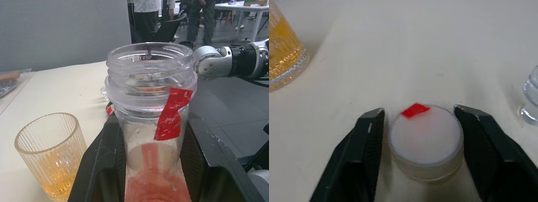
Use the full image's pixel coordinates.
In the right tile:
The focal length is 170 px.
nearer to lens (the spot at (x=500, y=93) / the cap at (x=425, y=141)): cap at (x=425, y=141)
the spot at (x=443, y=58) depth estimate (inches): 5.4
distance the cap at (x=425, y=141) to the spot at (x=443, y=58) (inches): 3.2
